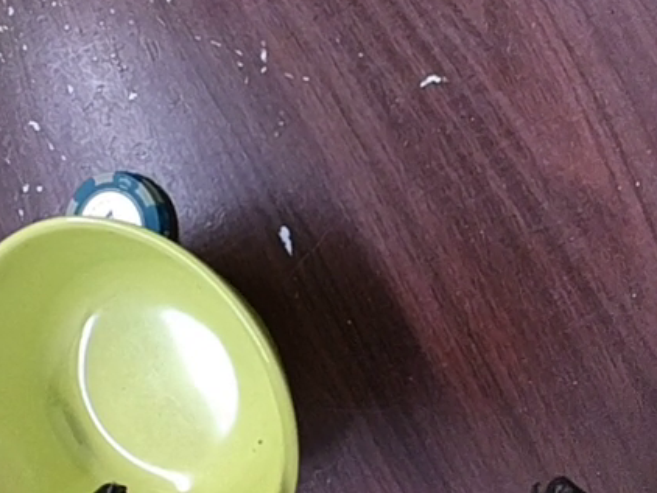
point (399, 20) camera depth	16.1 centimetres
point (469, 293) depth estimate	16.1 centimetres
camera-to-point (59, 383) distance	16.6 centimetres
